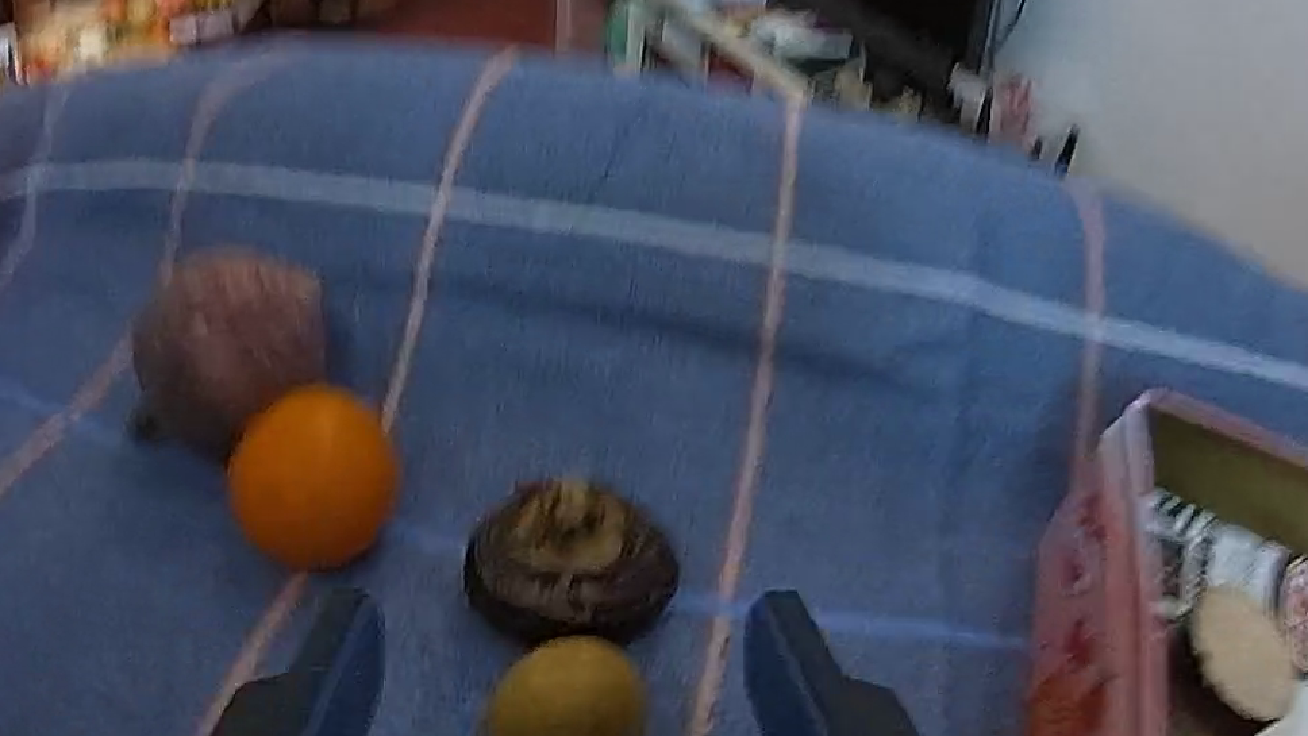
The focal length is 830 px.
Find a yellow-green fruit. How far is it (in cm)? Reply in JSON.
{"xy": [566, 715], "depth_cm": 12.9}
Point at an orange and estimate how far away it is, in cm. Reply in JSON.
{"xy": [312, 477], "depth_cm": 16.0}
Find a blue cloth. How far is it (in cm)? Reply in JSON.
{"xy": [845, 343], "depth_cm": 19.4}
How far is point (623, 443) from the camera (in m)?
0.19
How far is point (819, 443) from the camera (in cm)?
19.0
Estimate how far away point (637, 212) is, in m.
0.21
